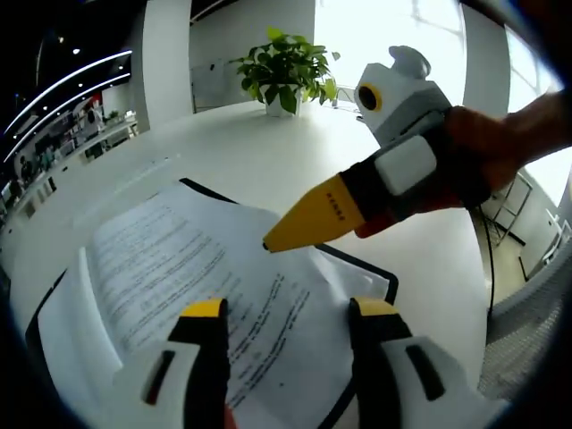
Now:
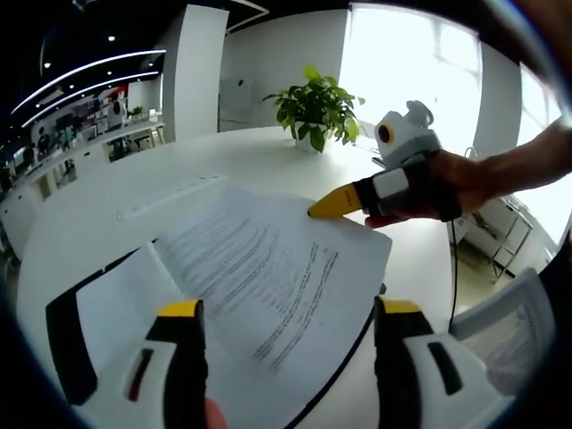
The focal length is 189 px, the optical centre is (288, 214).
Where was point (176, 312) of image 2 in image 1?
on the gripper
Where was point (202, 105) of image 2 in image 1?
[174, 96]
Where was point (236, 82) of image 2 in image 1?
[207, 68]
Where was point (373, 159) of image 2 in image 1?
[358, 118]
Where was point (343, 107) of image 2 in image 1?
[315, 63]
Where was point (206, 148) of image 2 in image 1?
[167, 133]
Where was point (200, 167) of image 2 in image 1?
[155, 152]
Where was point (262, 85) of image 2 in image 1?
[234, 66]
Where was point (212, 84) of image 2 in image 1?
[182, 73]
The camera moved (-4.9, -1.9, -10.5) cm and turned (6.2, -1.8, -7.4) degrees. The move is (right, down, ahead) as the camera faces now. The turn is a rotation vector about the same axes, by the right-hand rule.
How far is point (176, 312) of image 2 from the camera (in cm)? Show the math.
In image 1: it moves with the camera, so can't triangulate
Depth ≈ 7.6 cm
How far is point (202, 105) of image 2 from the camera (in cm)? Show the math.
In image 1: (174, 96)
Lens distortion: too large to triangulate
Depth ≈ 220.1 cm
